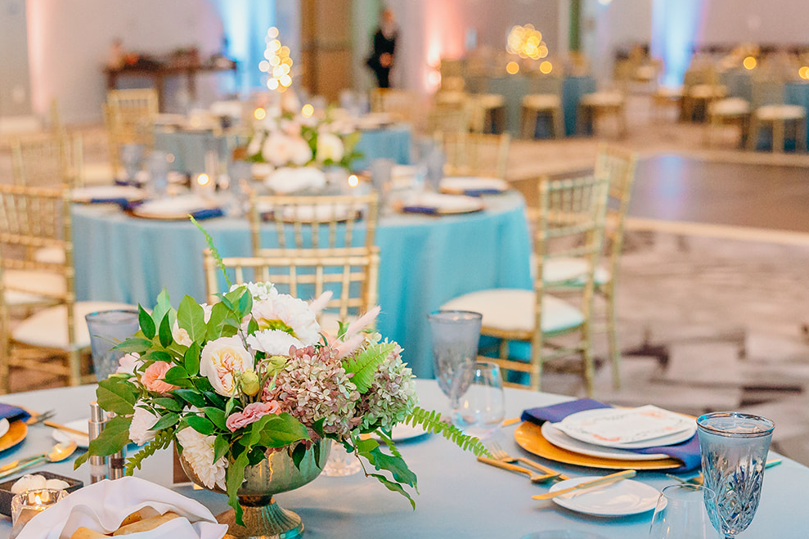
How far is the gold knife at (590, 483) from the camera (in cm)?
168.3
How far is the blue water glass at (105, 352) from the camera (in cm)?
176.8
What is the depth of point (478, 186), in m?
4.74
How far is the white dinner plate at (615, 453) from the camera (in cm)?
182.2
